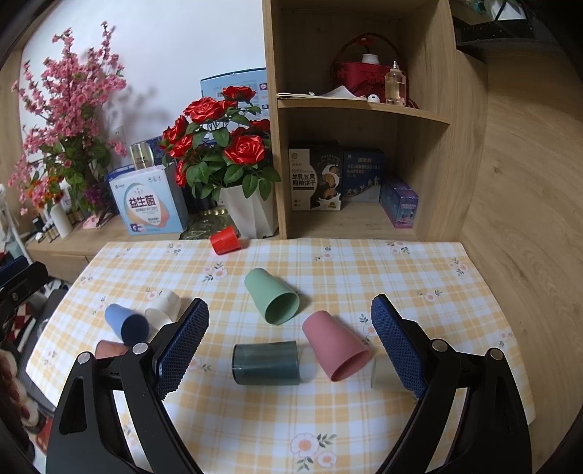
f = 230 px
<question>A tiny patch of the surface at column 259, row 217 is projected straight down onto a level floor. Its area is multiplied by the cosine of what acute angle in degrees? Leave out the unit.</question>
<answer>80</answer>
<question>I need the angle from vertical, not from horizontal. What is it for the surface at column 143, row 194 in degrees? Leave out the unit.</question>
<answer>1</answer>
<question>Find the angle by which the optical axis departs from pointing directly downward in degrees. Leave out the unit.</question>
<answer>56</answer>
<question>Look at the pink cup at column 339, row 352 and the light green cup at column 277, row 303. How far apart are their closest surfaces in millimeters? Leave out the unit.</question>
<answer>52</answer>
